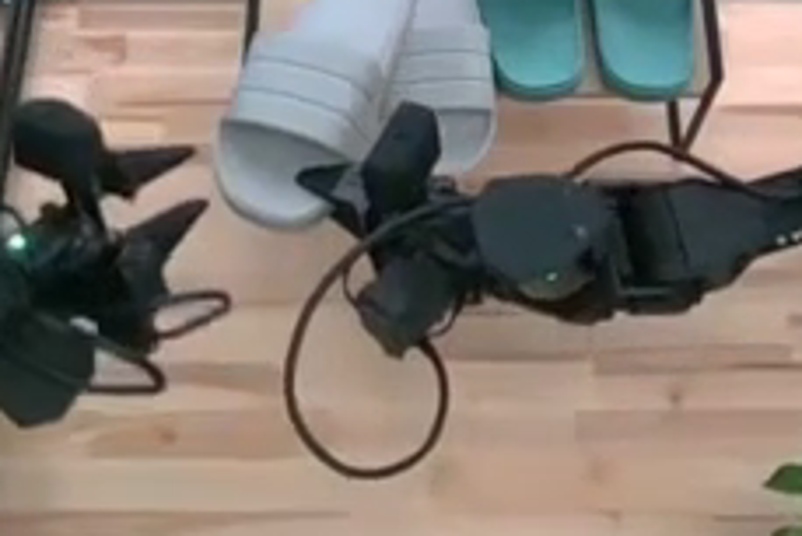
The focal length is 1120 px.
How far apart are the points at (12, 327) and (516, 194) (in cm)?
28.1
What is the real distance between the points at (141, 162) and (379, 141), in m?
0.181
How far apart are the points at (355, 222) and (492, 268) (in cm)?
10.9
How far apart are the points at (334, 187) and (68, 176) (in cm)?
16.9
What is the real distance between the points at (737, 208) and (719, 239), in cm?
2.3
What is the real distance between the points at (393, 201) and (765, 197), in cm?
22.2
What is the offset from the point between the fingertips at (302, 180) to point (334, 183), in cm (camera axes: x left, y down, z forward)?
-2.3, 0.1, -2.5
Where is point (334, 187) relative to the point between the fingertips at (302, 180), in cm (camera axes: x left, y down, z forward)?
-2.3, 0.3, -2.8
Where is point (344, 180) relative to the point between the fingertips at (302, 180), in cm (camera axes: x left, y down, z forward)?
-3.0, -0.1, -2.5
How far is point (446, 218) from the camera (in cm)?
70.1
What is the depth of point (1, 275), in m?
0.669
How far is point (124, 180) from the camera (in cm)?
69.9
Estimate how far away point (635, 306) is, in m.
0.653
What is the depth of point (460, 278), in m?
0.704
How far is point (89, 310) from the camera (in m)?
0.683
